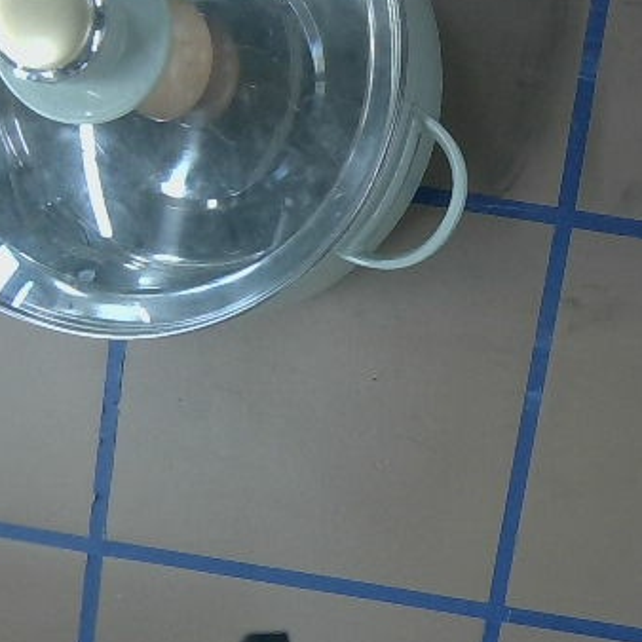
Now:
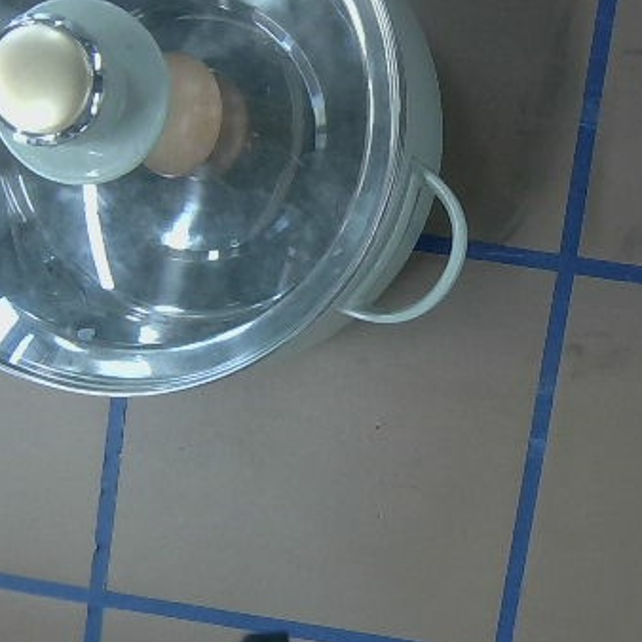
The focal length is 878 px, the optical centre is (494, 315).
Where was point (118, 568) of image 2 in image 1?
[117, 517]
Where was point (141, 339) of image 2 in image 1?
[140, 284]
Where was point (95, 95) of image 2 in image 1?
[96, 33]
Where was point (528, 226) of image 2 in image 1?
[527, 179]
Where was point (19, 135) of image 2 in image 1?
[20, 71]
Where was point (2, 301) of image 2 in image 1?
[3, 246]
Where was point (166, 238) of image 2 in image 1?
[163, 186]
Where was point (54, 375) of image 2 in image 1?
[53, 317]
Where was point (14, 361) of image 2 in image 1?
[15, 305]
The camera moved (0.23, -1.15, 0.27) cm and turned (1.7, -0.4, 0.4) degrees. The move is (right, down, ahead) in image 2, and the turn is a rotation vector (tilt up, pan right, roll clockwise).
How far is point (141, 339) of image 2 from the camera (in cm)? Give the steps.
Match in image 1: (140, 284)
Lens distortion: small
Without the rotation = (140, 284) rotated by (-1.7, 0.4, -0.4) degrees = (147, 313)
Disparity in y = 313 - 339 = -26 px
Pixels from centre = 313 - 315 = -2 px
Depth = (focal length * move down - pixels from centre * move ahead) / disparity = (878 * (-1.15) - (-2) * 0.27) / (-26) = (-1009.7 - (-0.54)) / (-26) = -1009.16 / (-26) = 38.8 cm
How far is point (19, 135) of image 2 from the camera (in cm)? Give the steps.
Match in image 1: (20, 71)
Lens distortion: small
Without the rotation = (20, 71) rotated by (-1.7, 0.4, -0.4) degrees = (30, 103)
Disparity in y = 103 - 135 = -32 px
Pixels from centre = 103 - 315 = -212 px
Depth = (focal length * move down - pixels from centre * move ahead) / disparity = (878 * (-1.15) - (-212) * 0.27) / (-32) = (-1009.7 - (-57.24)) / (-32) = -952.46 / (-32) = 29.8 cm
